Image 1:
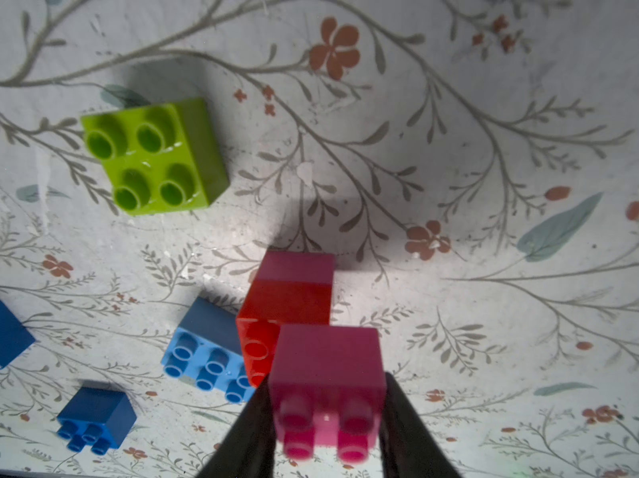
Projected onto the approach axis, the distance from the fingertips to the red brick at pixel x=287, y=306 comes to 15 mm.
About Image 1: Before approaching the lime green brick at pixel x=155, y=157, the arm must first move 57 mm to the left and 70 mm up.
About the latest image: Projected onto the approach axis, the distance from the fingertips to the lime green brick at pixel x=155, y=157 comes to 24 mm.
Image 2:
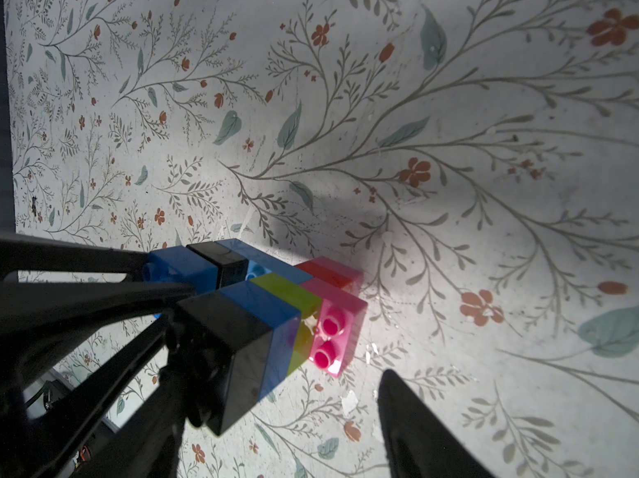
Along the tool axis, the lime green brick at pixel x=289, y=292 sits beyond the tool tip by 35 mm.
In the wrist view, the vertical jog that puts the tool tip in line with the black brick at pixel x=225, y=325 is 22 mm up.
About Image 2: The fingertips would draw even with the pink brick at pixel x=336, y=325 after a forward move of 29 mm.
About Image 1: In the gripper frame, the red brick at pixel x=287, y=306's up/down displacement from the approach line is 21 mm up.
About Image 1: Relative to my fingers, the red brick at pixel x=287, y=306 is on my left.
